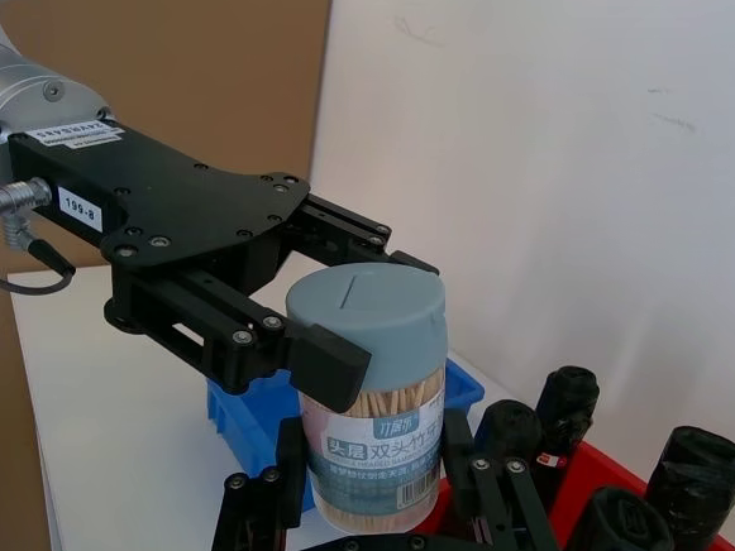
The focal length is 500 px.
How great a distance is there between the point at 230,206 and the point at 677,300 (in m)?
0.453

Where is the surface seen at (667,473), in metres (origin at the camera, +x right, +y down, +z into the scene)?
(0.195, 0.129, 0.323)

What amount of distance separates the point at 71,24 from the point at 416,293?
693 mm

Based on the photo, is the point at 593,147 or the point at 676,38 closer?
the point at 676,38

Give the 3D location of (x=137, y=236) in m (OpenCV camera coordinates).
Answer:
(-0.063, -0.011, 0.135)

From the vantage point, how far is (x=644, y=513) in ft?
0.864

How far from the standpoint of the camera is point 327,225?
18.4 cm

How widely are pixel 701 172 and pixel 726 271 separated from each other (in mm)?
89

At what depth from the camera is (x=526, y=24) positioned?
0.542 m

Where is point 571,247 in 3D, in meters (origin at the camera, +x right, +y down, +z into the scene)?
(0.221, -0.031, 0.543)

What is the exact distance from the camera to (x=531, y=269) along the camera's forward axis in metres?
0.586

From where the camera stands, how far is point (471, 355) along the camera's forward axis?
2.228 ft

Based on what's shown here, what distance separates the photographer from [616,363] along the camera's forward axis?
520mm

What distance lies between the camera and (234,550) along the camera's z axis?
119 mm

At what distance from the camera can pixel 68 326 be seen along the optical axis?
0.587 meters

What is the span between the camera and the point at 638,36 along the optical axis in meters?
0.458

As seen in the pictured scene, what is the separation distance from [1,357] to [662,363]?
845 mm

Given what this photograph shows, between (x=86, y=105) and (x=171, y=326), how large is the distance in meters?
0.108

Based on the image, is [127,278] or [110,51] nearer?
[127,278]

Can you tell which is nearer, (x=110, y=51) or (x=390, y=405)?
(x=390, y=405)

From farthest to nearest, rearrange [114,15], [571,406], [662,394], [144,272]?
[114,15]
[662,394]
[571,406]
[144,272]

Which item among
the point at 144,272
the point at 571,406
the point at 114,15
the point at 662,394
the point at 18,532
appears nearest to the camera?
the point at 144,272

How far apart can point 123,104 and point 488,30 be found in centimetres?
49.8
